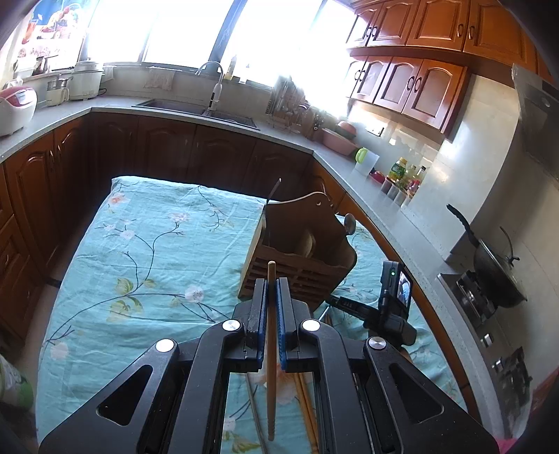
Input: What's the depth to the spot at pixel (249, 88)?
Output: roughly 1373 millimeters
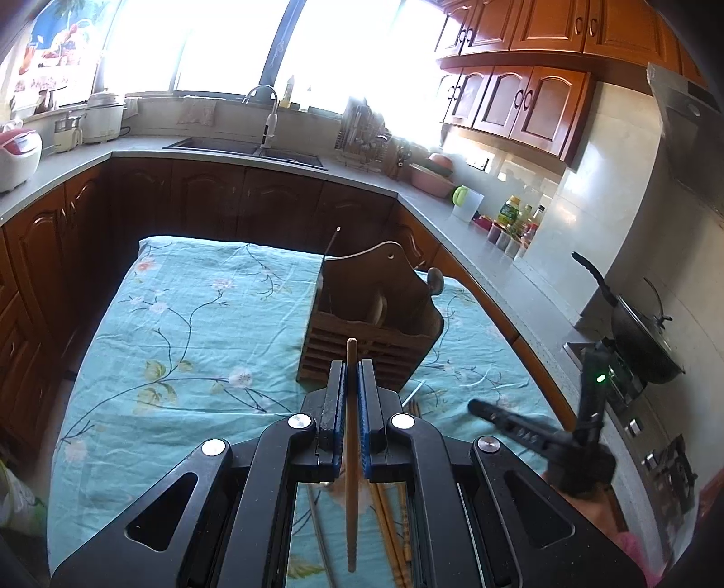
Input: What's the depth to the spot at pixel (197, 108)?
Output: roughly 1189 millimeters
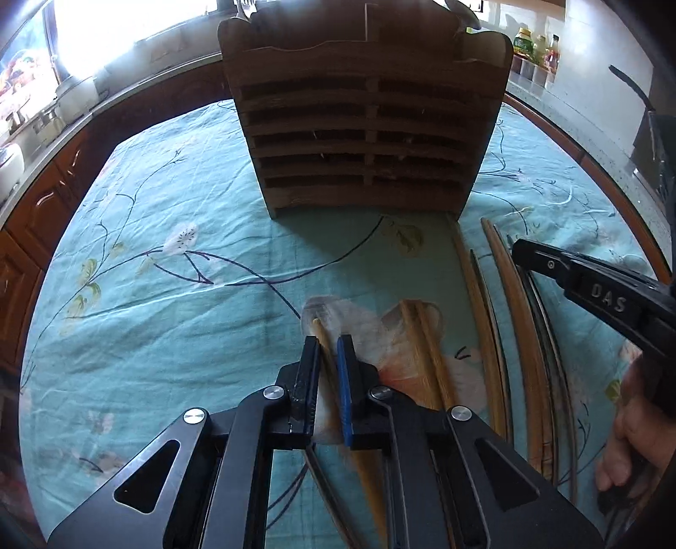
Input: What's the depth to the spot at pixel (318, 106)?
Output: roughly 112 millimeters
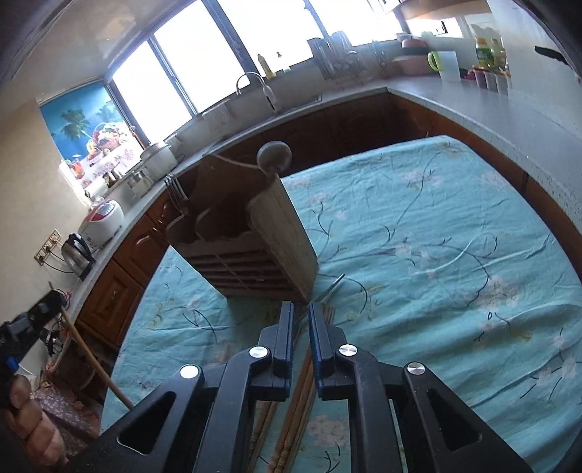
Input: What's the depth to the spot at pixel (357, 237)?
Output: roughly 298 millimeters
